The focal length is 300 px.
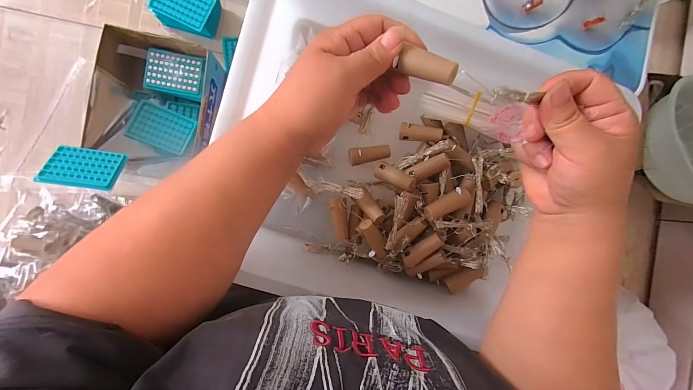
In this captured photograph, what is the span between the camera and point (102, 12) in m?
0.761

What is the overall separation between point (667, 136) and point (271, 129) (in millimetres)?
882

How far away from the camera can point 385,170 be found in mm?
349

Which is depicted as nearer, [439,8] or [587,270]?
[587,270]

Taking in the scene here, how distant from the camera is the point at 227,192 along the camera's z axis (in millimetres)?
205

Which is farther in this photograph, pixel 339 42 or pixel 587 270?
pixel 587 270

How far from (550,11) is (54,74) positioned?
1.051 meters

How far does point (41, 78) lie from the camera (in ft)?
2.479

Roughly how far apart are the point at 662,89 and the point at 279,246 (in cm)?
96.8

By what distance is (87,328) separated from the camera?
0.180 metres

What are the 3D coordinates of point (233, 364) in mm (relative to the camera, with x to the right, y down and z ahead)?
(-63, 95, 167)

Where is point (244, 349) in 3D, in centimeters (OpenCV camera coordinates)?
(-6.0, 9.1, 17.6)

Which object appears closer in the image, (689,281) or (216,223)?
(216,223)

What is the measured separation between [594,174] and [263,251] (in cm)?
28.9

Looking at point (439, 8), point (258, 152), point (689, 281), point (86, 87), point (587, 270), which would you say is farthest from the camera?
point (689, 281)

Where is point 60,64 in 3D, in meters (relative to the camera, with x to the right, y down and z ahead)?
(-0.717, -0.328, 0.750)

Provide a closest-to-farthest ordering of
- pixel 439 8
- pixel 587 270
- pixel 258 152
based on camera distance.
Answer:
pixel 258 152 < pixel 587 270 < pixel 439 8

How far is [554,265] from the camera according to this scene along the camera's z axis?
0.245 meters

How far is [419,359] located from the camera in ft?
0.695

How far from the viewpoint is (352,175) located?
371 mm

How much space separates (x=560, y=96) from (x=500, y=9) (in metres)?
0.198

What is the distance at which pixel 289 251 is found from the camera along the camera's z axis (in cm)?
34.0

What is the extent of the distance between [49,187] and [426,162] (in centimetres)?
70.5
